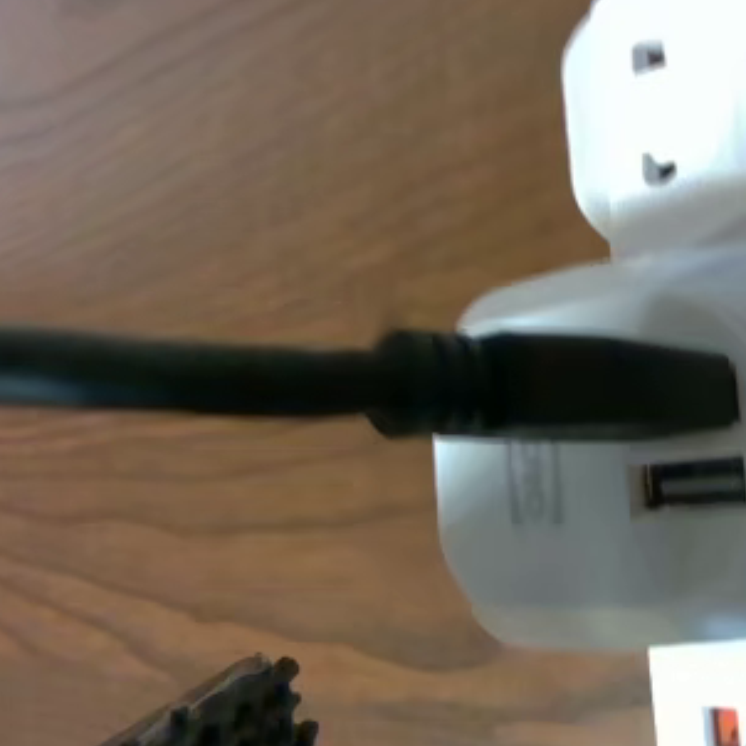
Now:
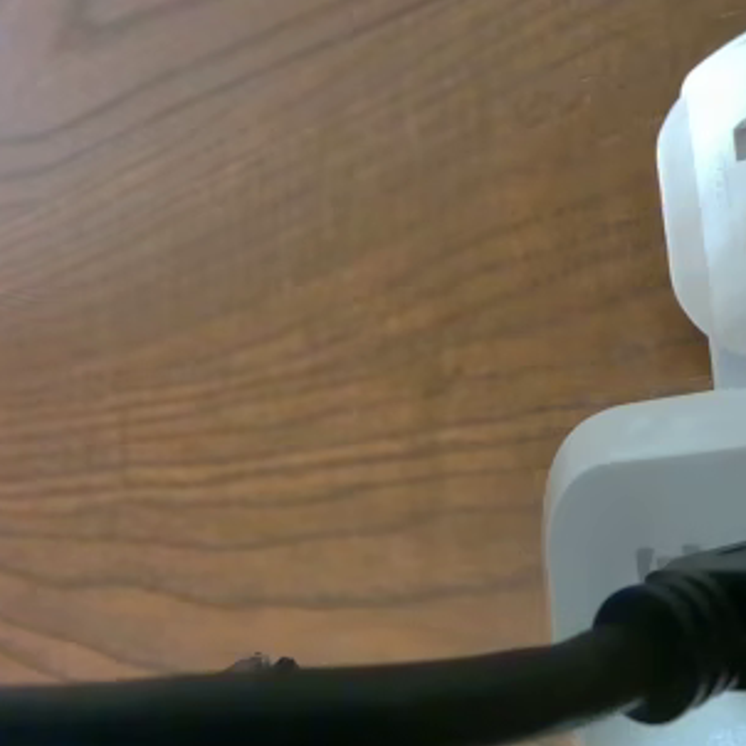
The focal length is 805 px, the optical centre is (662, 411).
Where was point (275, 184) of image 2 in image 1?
[254, 133]
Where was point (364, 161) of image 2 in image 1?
[333, 109]
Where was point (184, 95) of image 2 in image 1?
[175, 53]
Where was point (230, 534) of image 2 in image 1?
[210, 466]
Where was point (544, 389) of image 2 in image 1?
hidden
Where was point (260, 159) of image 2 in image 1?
[241, 111]
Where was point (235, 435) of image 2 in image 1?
hidden
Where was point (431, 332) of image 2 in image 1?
[388, 266]
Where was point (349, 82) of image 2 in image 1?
[321, 35]
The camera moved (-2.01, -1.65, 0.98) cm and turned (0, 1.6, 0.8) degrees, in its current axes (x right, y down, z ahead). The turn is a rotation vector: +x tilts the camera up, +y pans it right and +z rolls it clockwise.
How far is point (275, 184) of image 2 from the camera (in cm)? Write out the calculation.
In image 1: (254, 133)
Lens distortion: small
Without the rotation = (254, 133) rotated by (0, -1.6, -0.8) degrees = (221, 135)
Parallax in x = 221 − 275 = -54 px
Pixels from centre = 221 − 662 = -441 px
Depth = (focal length × move right − pixels from centre × move ahead) / parallax = (805 × (-2.01) − (-441) × 0.98) / (-54) = (-1618.05 − (-432.18)) / (-54) = -1185.87 / (-54) = 22.0 cm
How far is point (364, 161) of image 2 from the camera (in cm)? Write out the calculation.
In image 1: (333, 109)
Lens distortion: small
Without the rotation = (333, 109) rotated by (0, -1.6, -0.8) degrees = (302, 110)
Parallax in x = 302 − 364 = -62 px
Pixels from centre = 302 − 662 = -360 px
Depth = (focal length × move right − pixels from centre × move ahead) / parallax = (805 × (-2.01) − (-360) × 0.98) / (-62) = (-1618.05 − (-352.8)) / (-62) = -1265.25 / (-62) = 20.4 cm
